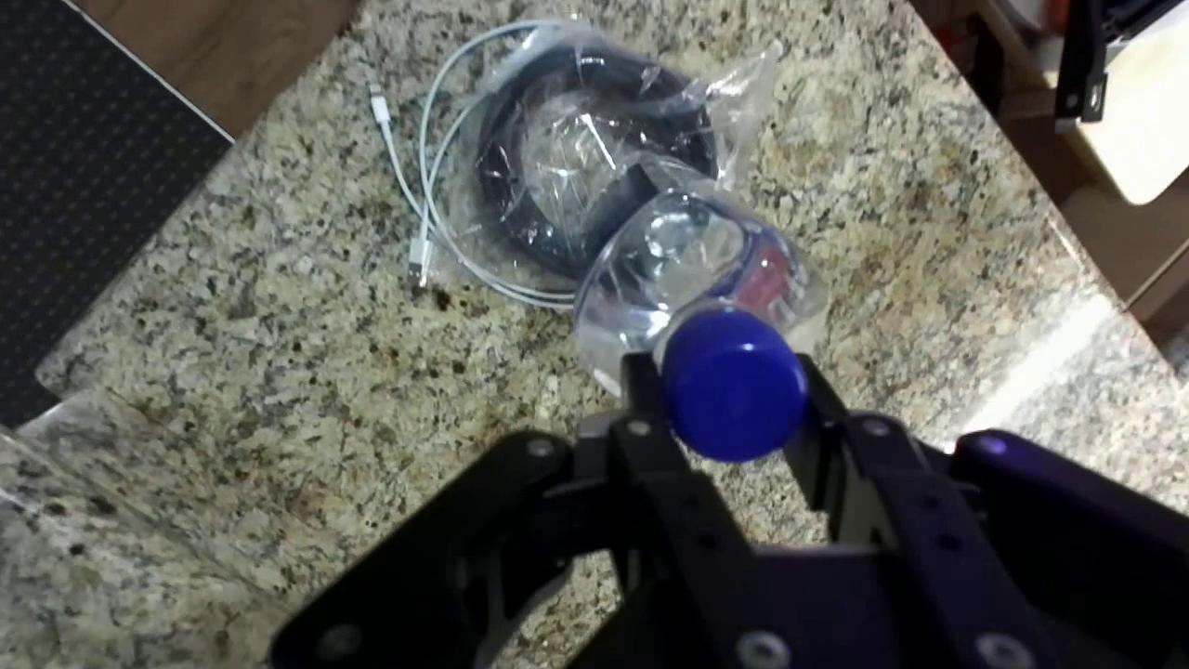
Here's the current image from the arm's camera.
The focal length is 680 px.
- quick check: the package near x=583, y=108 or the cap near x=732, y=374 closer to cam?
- The cap
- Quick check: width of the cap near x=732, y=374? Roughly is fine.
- 30 mm
